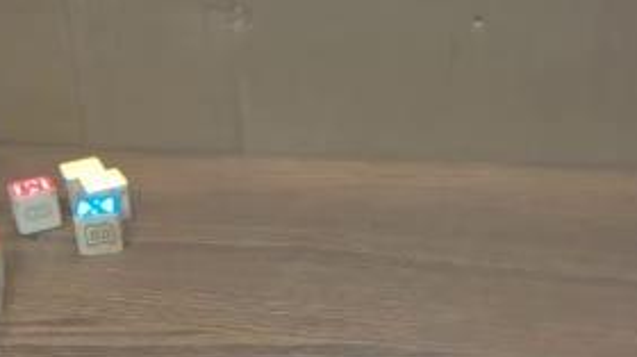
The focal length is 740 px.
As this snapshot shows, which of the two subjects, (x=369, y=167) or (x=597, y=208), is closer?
(x=597, y=208)

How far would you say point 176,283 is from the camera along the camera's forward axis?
46.6 cm

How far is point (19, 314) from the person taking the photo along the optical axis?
435 millimetres

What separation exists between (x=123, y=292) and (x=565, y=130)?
14.32 inches

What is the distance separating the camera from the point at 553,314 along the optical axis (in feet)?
1.427

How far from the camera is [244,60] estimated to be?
0.614 metres

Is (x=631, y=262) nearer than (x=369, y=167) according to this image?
Yes

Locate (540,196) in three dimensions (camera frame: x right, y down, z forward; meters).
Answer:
(0.166, 0.014, 0.569)

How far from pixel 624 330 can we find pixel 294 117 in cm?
31.4

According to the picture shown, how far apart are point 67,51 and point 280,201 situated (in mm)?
242

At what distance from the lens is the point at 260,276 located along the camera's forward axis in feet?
1.547

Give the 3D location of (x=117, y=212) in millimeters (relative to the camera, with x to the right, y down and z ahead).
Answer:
(-136, 23, 487)

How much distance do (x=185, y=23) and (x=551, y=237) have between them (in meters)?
0.331

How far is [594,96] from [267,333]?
1.077 ft

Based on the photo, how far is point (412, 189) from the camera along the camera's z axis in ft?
1.916

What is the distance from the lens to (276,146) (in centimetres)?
64.5

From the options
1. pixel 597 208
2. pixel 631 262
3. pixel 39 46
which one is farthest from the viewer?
pixel 39 46

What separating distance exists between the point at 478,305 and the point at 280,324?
117mm

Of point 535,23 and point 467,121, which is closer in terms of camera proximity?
point 535,23

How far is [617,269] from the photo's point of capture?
1.570 ft

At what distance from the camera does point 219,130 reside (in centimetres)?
64.7

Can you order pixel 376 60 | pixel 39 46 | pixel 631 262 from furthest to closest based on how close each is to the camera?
1. pixel 39 46
2. pixel 376 60
3. pixel 631 262

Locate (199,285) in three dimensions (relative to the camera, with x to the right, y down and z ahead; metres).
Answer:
(-0.076, 0.068, 0.463)
